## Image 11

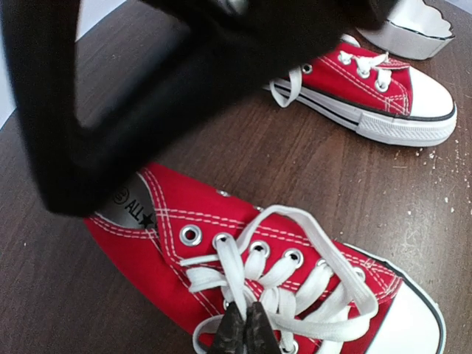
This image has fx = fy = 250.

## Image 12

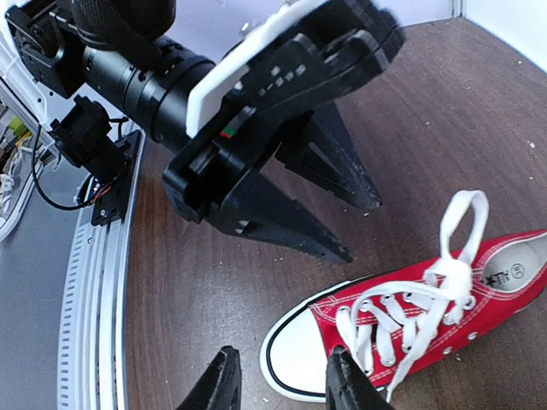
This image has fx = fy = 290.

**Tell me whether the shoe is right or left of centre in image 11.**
right

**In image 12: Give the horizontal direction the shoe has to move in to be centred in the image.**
left

